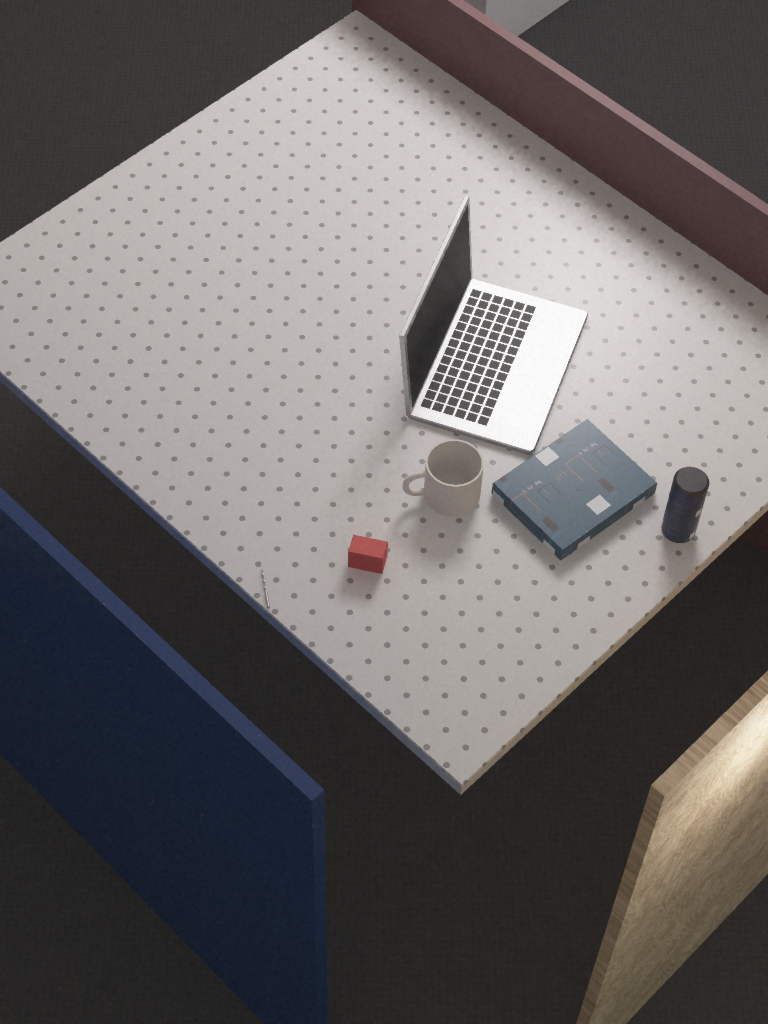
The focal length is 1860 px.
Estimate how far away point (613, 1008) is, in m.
2.850
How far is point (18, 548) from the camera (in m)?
2.414
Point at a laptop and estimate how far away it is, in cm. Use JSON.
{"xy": [483, 351], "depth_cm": 301.9}
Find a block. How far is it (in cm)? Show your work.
Pixel: (367, 554)
Opposite edges: (349, 550), (386, 558)
Span in pixels = √((386 - 349)² + (558 - 550)²) = 38 px
Real span ≈ 5.7 cm
Distance from the camera = focal length × real span / span in pixels = 1860 × 5.7 / 38 = 279.0 cm
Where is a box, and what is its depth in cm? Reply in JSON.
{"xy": [574, 489], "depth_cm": 284.8}
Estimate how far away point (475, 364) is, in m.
3.005
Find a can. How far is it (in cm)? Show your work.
Pixel: (685, 504)
Opposite edges: (668, 500), (701, 509)
Span in pixels = √((701 - 668)² + (509 - 500)²) = 34 px
Real span ≈ 5.0 cm
Distance from the camera = focal length × real span / span in pixels = 1860 × 5.0 / 34 = 273.5 cm
